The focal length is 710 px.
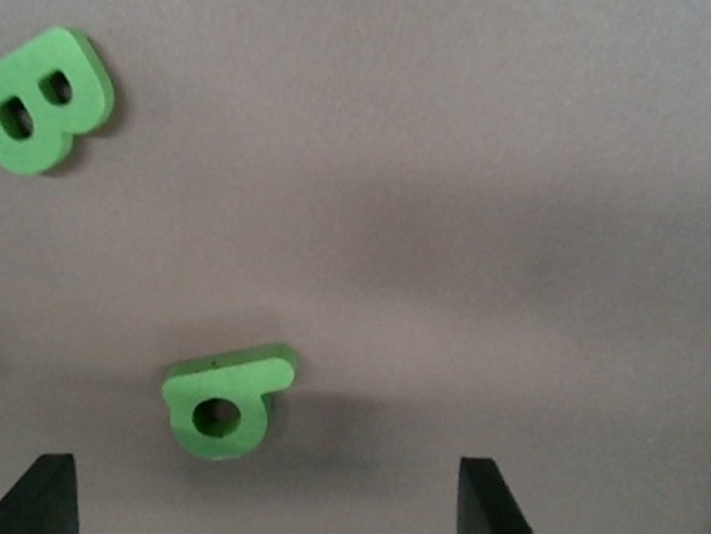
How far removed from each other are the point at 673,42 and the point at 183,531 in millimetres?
170

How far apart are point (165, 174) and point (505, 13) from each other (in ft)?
0.28

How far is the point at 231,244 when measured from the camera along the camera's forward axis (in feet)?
0.55

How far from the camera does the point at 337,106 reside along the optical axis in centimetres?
15.9

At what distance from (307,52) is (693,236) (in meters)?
0.10

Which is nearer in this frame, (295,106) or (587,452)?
(295,106)

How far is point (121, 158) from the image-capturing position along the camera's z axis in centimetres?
16.1

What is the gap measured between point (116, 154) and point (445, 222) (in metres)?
0.08

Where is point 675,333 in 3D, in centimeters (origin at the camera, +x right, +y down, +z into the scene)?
(7.7, 1.6, 17.7)

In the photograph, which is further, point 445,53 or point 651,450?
point 651,450

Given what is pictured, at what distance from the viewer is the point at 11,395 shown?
0.582 ft

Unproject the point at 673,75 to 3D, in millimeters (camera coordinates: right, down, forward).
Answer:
(71, -43, 160)

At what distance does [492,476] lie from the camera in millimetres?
145

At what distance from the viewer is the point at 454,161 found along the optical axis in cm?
16.4

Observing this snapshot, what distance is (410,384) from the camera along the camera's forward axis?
17.9 centimetres

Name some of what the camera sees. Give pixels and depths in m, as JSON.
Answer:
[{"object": "small looped letter", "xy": [227, 401], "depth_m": 0.178}]

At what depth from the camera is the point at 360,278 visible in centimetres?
17.1
